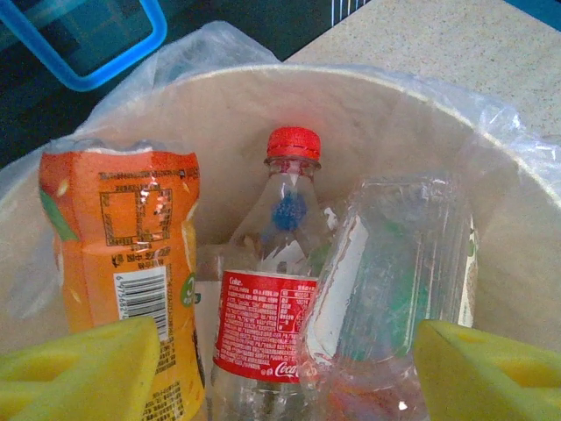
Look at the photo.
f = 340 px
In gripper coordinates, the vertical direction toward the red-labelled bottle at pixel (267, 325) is down.
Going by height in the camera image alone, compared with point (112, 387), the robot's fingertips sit higher.
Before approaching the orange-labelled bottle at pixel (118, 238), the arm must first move 6.3cm left and 0.5cm up.
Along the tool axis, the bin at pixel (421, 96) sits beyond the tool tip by 8.8cm.
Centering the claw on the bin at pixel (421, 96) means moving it 5.8cm right and 5.0cm up.
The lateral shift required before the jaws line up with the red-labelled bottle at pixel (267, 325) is 0.8cm left.
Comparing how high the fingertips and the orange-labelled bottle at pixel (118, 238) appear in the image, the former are lower.
